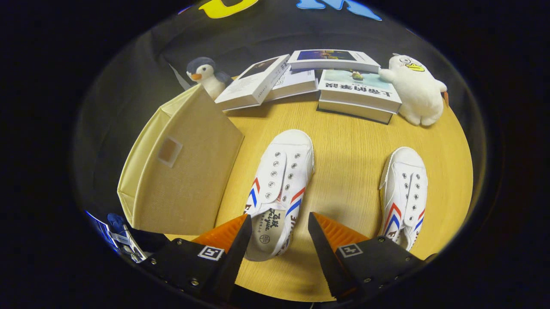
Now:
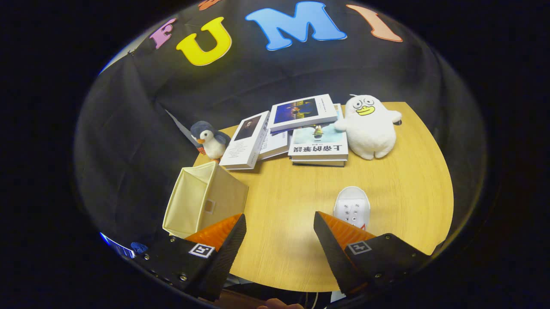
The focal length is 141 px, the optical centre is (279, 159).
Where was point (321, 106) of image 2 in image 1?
[358, 57]
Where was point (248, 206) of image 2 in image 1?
[241, 162]
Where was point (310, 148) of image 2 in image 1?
[350, 87]
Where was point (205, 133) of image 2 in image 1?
[204, 67]
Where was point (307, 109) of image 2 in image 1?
[340, 56]
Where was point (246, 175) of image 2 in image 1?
[247, 120]
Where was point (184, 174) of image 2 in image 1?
[159, 115]
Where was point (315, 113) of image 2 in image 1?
[352, 60]
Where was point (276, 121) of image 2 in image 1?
[299, 59]
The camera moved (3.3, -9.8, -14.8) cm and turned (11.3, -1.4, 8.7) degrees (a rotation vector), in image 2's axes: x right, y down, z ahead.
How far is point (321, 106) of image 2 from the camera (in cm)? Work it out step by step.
Match in image 1: (358, 57)
Lens distortion: too large to triangulate
Estimated depth ≈ 44.4 cm
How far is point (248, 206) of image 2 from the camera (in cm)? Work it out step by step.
Match in image 1: (241, 162)
Lens distortion: too large to triangulate
Estimated depth ≈ 42.7 cm
